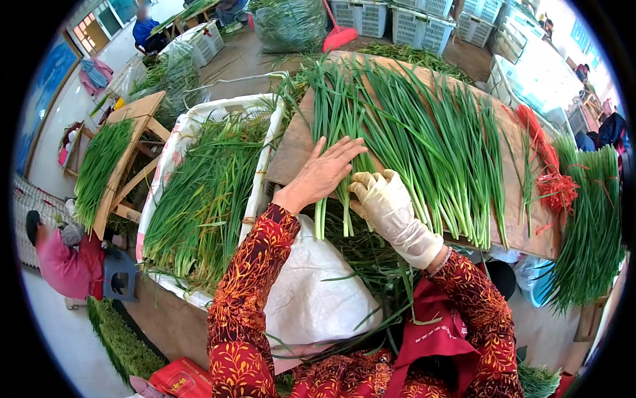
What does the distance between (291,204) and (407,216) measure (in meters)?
0.174

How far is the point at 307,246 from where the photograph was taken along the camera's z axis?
1.201 ft

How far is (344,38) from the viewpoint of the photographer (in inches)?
47.28

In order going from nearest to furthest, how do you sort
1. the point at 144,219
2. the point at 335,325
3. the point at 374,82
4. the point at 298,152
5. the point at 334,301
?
the point at 335,325 → the point at 334,301 → the point at 298,152 → the point at 374,82 → the point at 144,219

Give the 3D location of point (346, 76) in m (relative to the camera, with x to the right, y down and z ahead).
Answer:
(0.053, -0.309, 0.449)

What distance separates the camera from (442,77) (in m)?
0.439

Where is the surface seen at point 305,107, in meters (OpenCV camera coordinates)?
(-0.046, -0.209, 0.437)

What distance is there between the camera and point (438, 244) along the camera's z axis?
0.264 m

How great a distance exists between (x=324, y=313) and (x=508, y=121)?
68.2 cm

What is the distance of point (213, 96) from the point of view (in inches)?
47.56

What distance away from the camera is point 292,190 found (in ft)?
1.003

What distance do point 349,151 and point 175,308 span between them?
1.170 m

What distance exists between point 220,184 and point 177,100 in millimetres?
972

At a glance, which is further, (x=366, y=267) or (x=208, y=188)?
(x=208, y=188)

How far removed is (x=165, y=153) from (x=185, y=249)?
0.366 meters

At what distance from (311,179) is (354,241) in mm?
301

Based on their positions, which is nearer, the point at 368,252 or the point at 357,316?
the point at 357,316

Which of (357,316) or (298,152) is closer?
(357,316)

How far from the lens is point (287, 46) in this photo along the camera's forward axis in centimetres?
115.8

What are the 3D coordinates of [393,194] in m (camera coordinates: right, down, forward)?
(0.100, -0.005, 0.286)

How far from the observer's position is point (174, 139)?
1.977 feet

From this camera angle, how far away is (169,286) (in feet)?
1.394

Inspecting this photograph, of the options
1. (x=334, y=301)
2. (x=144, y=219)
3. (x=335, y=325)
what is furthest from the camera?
(x=144, y=219)
